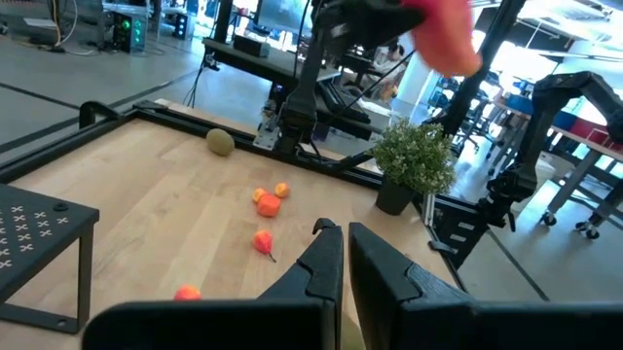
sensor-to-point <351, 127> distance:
45.6 in
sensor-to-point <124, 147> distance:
24.0 in
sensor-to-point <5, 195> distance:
9.3 in
